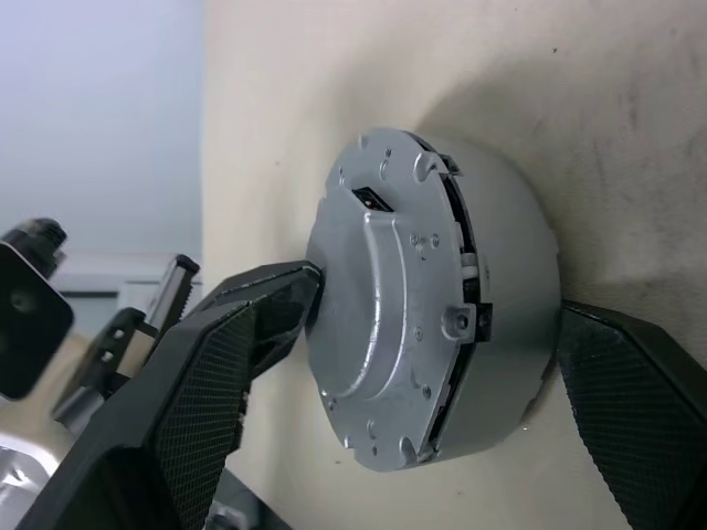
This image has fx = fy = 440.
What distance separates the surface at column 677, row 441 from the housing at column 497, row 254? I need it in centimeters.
I'd say 3.9 cm.
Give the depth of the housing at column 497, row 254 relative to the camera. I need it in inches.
It's about 3.2 in away.
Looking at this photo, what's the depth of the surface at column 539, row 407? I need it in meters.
I'd estimate 0.102 m.
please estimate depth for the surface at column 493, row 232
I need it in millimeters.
Looks like 83 mm.
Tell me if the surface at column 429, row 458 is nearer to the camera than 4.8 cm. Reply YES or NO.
NO
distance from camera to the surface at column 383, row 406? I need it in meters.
Maybe 0.098 m.
